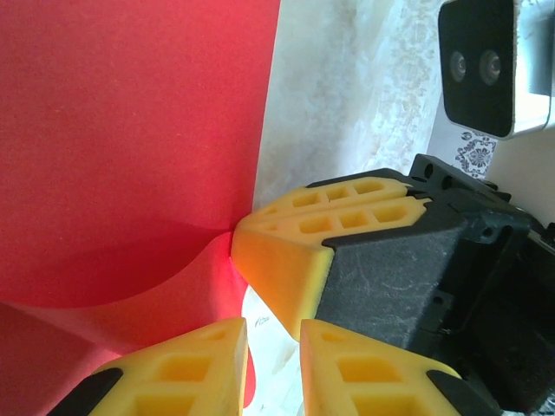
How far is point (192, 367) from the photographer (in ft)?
0.235

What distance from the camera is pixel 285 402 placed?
0.776 ft

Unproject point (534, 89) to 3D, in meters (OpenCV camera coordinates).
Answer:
(0.069, -0.032, 0.088)

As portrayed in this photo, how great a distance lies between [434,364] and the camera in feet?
0.217

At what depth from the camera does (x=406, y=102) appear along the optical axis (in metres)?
0.311

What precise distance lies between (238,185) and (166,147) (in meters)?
0.036

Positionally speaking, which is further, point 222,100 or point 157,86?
point 222,100

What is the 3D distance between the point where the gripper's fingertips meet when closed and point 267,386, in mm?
125

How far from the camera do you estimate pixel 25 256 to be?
0.065 m

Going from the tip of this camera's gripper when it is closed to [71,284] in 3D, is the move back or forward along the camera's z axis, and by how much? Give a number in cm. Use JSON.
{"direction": "back", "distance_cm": 2.0}

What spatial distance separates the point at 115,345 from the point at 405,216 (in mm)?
84

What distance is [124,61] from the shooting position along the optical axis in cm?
7.2

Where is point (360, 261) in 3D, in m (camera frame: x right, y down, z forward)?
(0.022, 0.013, 0.085)

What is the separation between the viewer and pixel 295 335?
0.093 metres

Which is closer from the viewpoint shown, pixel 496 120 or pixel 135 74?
pixel 135 74

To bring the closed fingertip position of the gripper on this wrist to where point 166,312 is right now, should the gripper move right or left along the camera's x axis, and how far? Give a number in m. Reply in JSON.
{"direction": "left", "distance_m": 0.033}

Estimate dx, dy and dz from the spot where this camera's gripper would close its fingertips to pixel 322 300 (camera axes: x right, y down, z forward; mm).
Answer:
(12, -11, -5)

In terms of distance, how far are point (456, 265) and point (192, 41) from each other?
0.305 ft

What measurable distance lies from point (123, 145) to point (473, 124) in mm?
104

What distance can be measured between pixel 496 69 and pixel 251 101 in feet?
0.235

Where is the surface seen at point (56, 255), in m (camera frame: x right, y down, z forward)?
(-0.045, 0.009, 0.070)

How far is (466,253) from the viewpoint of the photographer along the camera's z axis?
94mm

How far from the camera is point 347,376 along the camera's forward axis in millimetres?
72

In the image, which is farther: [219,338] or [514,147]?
[514,147]

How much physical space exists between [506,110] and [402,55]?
193 millimetres
